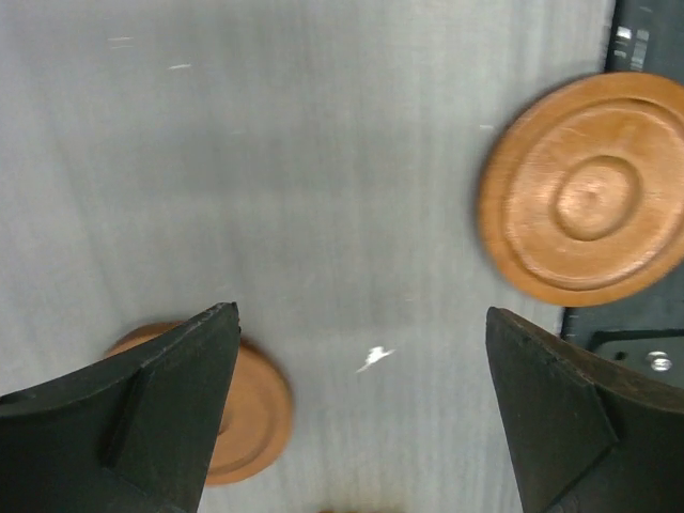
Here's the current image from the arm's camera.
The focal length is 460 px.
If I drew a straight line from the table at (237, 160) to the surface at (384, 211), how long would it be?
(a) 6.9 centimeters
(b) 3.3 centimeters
a
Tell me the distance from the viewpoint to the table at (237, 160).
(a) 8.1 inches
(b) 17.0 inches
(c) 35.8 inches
a
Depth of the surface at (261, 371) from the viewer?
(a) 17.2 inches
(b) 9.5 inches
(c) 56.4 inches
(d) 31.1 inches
b
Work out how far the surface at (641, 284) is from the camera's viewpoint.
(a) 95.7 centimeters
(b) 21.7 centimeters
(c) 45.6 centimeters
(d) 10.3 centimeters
b
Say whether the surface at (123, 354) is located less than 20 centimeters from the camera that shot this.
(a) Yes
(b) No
a
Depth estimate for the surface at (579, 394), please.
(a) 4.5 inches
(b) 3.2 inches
b
